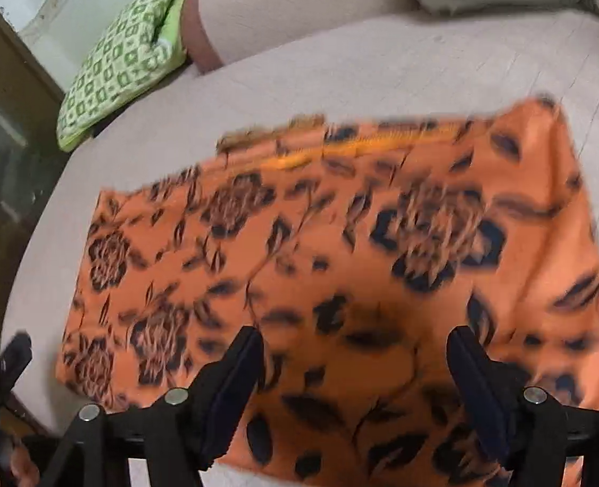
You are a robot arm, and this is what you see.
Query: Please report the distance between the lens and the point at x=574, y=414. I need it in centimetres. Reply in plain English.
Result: It's roughly 5.4 centimeters from the lens.
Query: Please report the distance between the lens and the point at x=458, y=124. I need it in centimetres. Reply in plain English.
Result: It's roughly 18.8 centimeters from the lens.
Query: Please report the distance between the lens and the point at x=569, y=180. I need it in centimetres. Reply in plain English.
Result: It's roughly 12.8 centimeters from the lens.
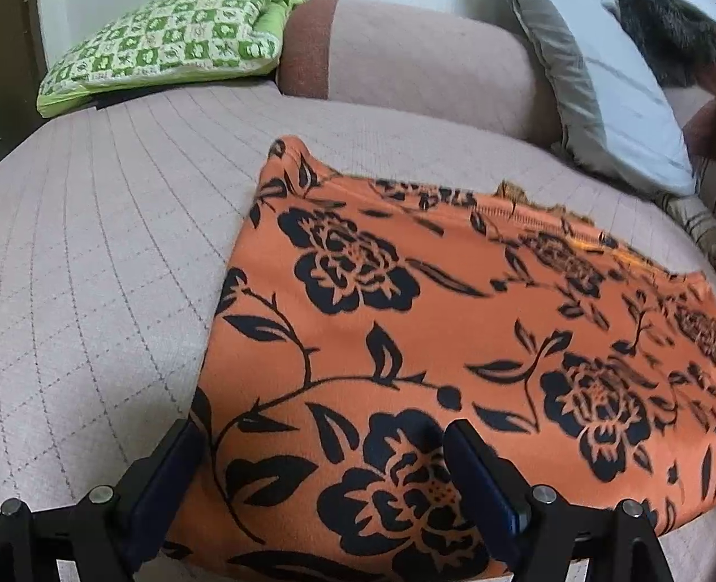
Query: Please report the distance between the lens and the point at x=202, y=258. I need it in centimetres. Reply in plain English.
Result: It's roughly 19.5 centimeters from the lens.
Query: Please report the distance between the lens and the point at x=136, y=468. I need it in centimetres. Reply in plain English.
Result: It's roughly 6.9 centimeters from the lens.
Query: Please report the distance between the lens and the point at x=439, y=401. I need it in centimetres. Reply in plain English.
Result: It's roughly 12.6 centimeters from the lens.
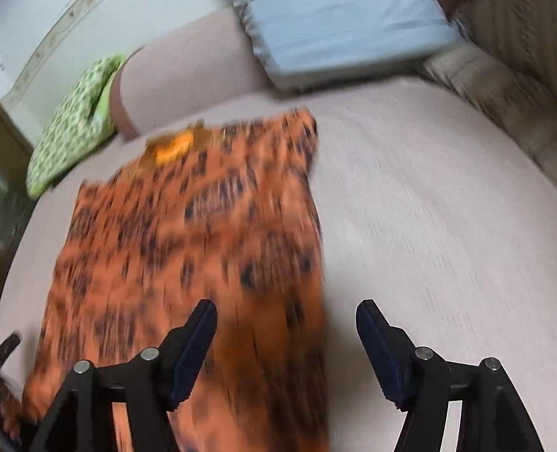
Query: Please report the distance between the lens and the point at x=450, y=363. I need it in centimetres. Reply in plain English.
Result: It's roughly 6.0 centimeters from the lens.
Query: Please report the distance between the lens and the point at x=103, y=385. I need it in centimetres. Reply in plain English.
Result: It's roughly 5.2 centimeters from the lens.
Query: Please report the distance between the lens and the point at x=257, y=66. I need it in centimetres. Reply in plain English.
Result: It's roughly 34.9 centimeters from the lens.
